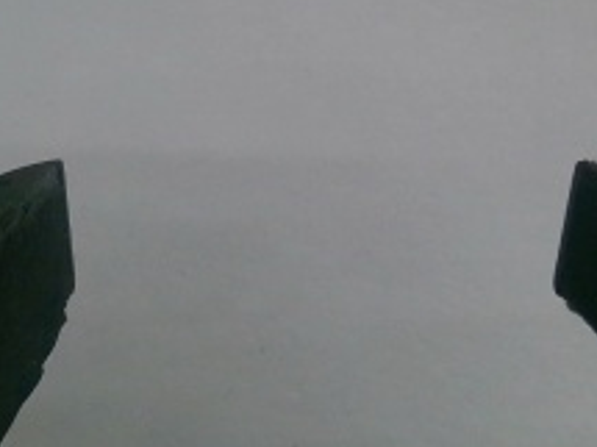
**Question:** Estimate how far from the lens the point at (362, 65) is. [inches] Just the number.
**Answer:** 8.3

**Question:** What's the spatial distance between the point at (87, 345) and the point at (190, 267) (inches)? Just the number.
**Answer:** 1.2

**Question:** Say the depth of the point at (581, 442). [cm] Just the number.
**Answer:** 14.4

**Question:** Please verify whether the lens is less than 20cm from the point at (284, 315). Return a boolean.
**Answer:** true

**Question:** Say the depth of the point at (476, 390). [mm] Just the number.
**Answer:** 148

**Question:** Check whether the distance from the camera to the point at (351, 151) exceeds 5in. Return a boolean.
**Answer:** true

